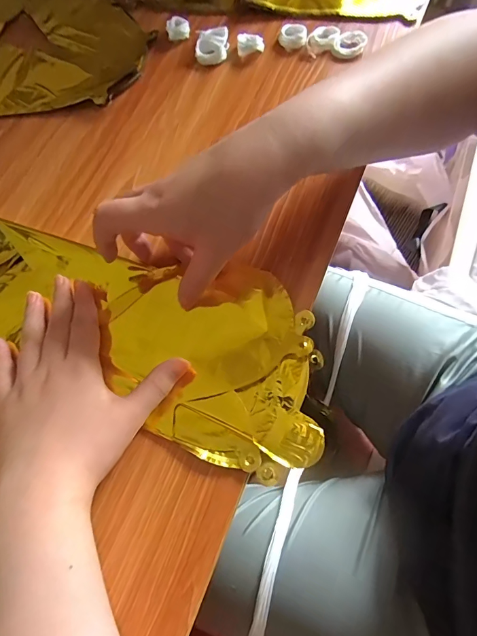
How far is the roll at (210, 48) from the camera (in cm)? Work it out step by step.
Edges: (212, 28), (212, 65)
True size ≈ 4.1 cm
Size in pixels = 65 - 28 = 37 px
Focal length ≈ 380 px
Distance from the camera = focal length * true size / size in pixels = 380 * 4.1 / 37 = 42.1 cm
